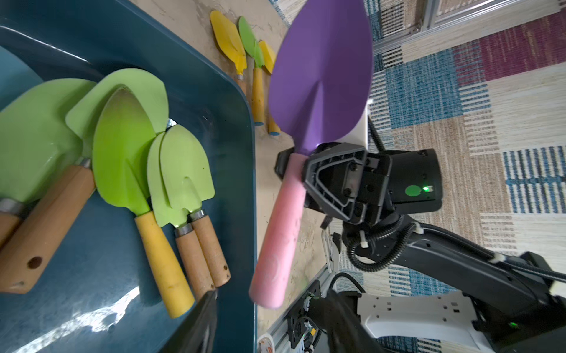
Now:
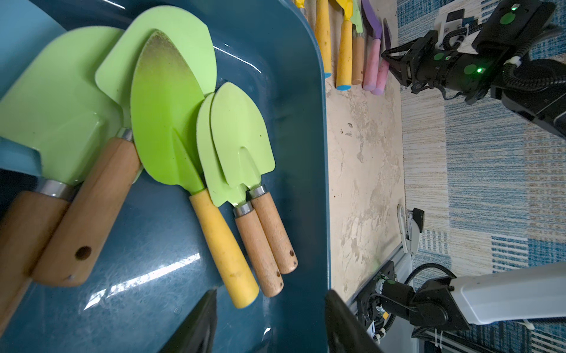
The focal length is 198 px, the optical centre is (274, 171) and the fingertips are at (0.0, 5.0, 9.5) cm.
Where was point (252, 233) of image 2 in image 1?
[191, 250]
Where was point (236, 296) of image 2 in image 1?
[172, 305]
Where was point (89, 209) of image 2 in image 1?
[45, 223]
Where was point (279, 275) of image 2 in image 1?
[213, 287]
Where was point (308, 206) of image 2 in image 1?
[240, 227]
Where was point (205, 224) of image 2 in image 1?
[148, 242]
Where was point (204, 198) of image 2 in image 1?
[149, 219]
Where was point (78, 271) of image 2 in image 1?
[28, 279]
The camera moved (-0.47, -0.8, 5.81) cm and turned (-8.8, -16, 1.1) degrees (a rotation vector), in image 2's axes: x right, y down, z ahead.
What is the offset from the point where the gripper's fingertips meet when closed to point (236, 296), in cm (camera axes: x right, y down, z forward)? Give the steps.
Match in image 1: (172, 305)
Lens distortion: small
With the camera's turn undone = (172, 305) rotated by (8.8, 16, -1.1) degrees = (242, 256)
Shift in y = 256 − 296 = -40 px
Pixels from centre = 256 − 171 = 85 px
Depth = (focal length × move down − pixels from centre × move ahead) ÷ shift = (198 × (-0.8) − 85 × 5.81) ÷ (-40) = (-158.4 − 493.85) ÷ (-40) = -652.25 ÷ (-40) = 16.3 cm
Right of the camera ≈ -3.1 cm
Down from the camera ≈ 9.7 cm
Offset = (right, down, depth) − fingertips = (-3.1, 9.7, 16.3) − (0.0, 5.0, 9.5) = (-3.1, 4.7, 6.8) cm
If I closed now, would that point be between the fingertips? no
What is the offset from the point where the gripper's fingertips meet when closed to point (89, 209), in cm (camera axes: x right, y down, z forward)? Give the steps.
Match in image 1: (45, 223)
Lens distortion: small
With the camera's turn undone = (45, 223) rotated by (8.8, 16, -1.1) degrees = (149, 187)
Shift in x = 149 − 89 = 60 px
Pixels from centre = 149 − 274 = -125 px
Depth = (focal length × move right − pixels from centre × move ahead) ÷ shift = (198 × (-0.47) − (-125) × 5.81) ÷ 60 = (-93.06 − (-726.25)) ÷ 60 = 633.19 ÷ 60 = 10.6 cm
Right of the camera = (x − centre x) × depth ÷ focal length = (89 − 274) × 10.6 ÷ 198 = -9.9 cm
Down from the camera = (y − centre y) × depth ÷ focal length = (209 − 171) × 10.6 ÷ 198 = 2.0 cm
Offset = (right, down, depth) − fingertips = (-9.9, 2.0, 10.6) − (0.0, 5.0, 9.5) = (-9.9, -3.0, 1.1) cm
If I closed now, would that point be between the fingertips? no
